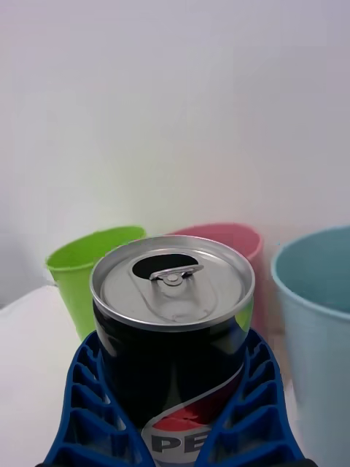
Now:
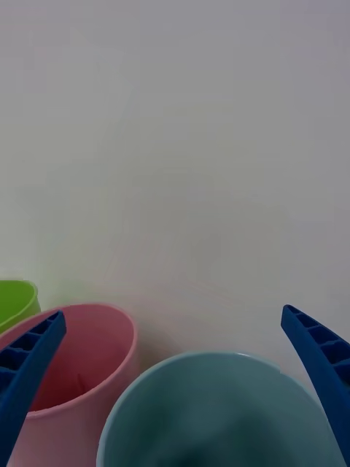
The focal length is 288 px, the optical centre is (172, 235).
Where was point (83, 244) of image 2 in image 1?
[179, 177]
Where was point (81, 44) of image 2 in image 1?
out of view
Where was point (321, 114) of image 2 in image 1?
out of view
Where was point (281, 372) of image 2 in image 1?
out of view
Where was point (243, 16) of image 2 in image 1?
out of view
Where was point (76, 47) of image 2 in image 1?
out of view
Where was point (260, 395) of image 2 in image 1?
out of view
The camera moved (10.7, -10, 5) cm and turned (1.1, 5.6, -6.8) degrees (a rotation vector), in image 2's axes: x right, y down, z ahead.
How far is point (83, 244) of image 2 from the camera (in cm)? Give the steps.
Same point in image 1: (179, 177)
Lens distortion: small
Without the rotation = (179, 177) rotated by (-1.1, -5.6, 6.8) degrees = (157, 182)
Shift in x = 157 - 83 = 74 px
Pixels from centre = 157 - 172 = -15 px
Depth = (focal length * move right - pixels from centre * move ahead) / shift = (288 * 10.7 - (-15) * 5) / 74 = (3081.6 - (-75)) / 74 = 3156.6 / 74 = 42.7 cm
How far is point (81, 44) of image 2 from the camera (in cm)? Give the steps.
Same point in image 1: out of view, so can't triangulate
Depth ~ 34.0 cm
